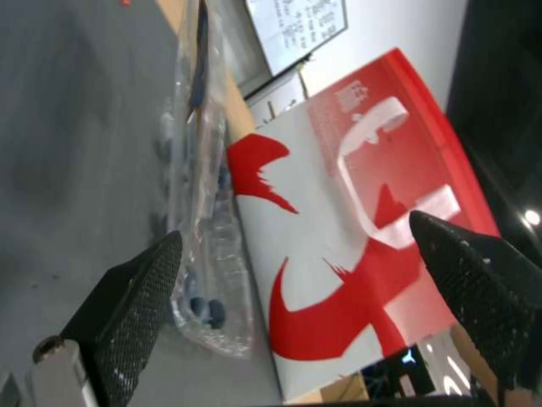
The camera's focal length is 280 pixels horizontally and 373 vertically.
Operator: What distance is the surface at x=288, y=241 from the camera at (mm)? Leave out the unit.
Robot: 365
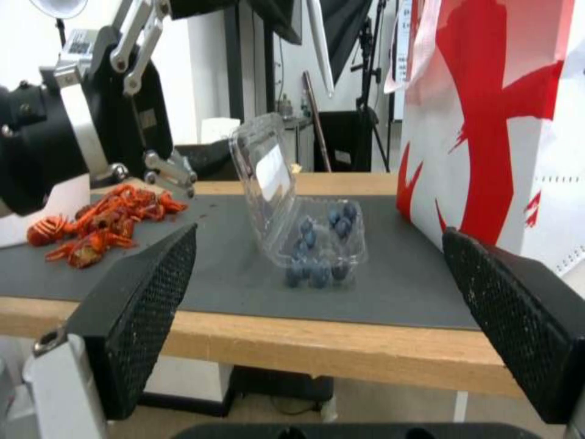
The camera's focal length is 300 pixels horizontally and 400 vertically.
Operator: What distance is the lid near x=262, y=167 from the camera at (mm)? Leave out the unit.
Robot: 336
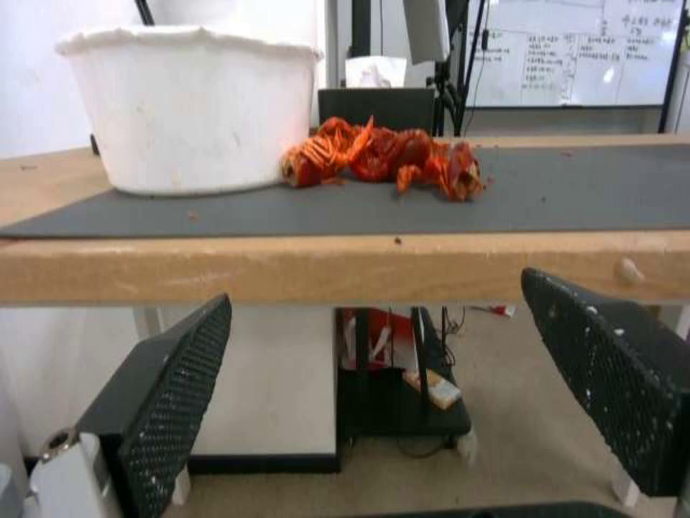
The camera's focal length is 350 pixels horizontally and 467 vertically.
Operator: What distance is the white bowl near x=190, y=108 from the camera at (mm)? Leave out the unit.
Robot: 254
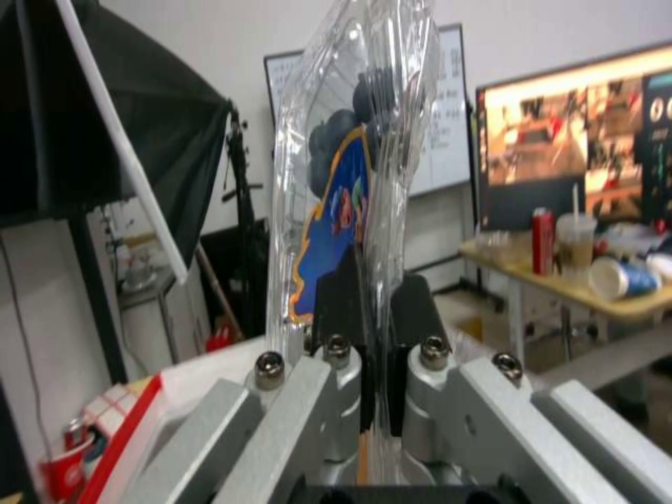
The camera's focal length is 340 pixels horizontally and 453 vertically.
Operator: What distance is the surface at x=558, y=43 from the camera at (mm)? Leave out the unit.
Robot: 2819
